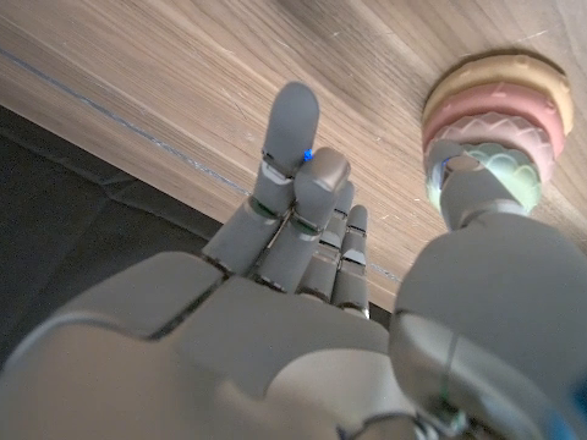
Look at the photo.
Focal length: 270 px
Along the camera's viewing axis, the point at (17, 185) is 24.6 inches out.
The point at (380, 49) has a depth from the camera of 7.2 inches.
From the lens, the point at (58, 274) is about 23.6 inches away.
